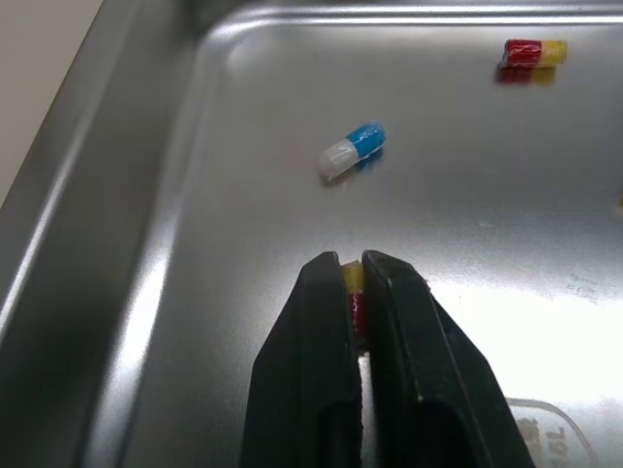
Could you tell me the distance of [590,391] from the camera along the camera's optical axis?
0.297 feet

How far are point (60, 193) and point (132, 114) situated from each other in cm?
3.0

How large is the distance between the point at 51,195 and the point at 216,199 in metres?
0.040

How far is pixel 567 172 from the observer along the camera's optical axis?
0.115m

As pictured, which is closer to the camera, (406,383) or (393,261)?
(406,383)

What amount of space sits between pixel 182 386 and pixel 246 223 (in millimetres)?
43

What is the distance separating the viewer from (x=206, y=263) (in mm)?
111

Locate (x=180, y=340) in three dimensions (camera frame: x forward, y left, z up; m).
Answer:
(0.102, 0.030, -0.025)

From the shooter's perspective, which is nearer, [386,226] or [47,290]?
[47,290]

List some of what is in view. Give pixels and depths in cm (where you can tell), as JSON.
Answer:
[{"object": "red-yellow capsule", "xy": [353, 290]}, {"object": "blue-white capsule", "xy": [351, 148], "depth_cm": 11.5}]

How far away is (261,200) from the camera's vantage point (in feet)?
0.392

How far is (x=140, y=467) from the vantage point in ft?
0.298

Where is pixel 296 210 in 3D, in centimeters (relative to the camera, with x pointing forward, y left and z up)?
(11.7, 0.4, 0.6)

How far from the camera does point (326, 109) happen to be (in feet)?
0.440

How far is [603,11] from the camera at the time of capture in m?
0.136

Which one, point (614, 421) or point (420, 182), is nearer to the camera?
point (614, 421)

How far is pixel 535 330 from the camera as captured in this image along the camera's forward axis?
0.097 metres

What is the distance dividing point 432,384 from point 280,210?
0.068 metres
